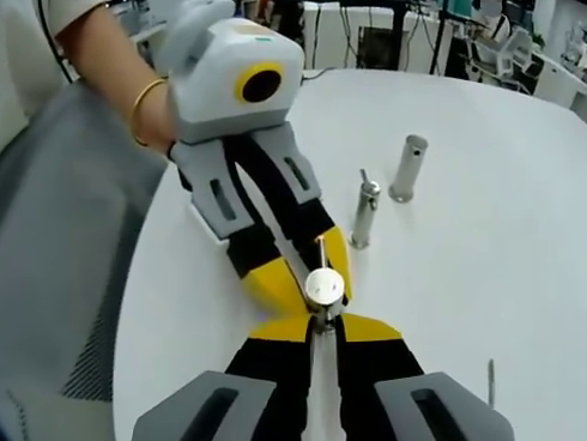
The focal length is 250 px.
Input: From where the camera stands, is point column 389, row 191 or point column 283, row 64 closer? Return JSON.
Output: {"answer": "point column 283, row 64"}
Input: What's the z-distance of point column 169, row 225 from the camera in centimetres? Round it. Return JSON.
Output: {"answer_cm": 23}
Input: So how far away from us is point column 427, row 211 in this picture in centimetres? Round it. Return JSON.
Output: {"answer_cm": 22}
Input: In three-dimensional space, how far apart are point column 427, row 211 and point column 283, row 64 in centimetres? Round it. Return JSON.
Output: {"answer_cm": 19}
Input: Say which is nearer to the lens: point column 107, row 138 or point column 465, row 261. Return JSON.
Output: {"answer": "point column 465, row 261"}
